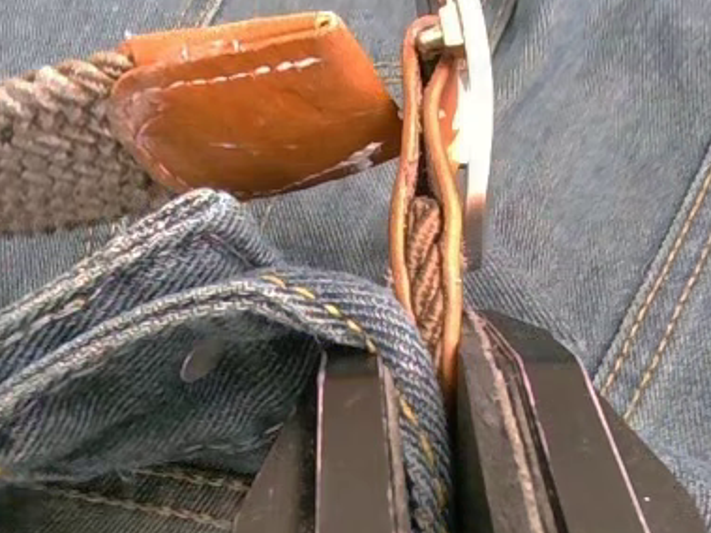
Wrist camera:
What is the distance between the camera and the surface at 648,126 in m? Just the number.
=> 0.173
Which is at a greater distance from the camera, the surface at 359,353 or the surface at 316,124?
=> surface at 316,124
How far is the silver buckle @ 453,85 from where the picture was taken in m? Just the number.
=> 0.101
